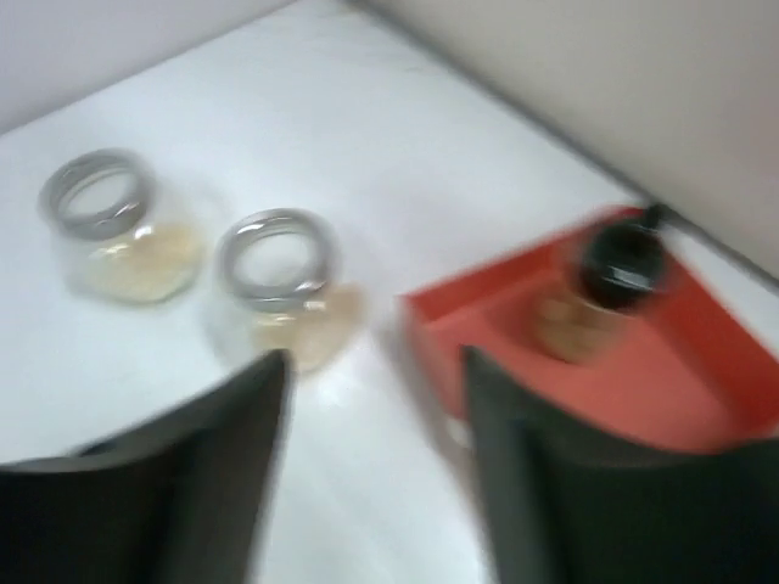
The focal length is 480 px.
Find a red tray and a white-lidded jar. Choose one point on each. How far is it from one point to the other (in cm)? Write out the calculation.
Red tray: pixel (688, 382), depth ≈ 35.3 cm
White-lidded jar: pixel (128, 243), depth ≈ 32.6 cm
Gap across the image ≈ 41.1 cm
Depth gap = 35.3 - 32.6 = 2.7 cm
Total distance = √(gap across the image² + depth gap²) = √(41.1² + 2.7²) = 41.2 cm
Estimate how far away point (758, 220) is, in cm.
39.6
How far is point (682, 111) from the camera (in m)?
0.392
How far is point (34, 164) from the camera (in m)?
0.472
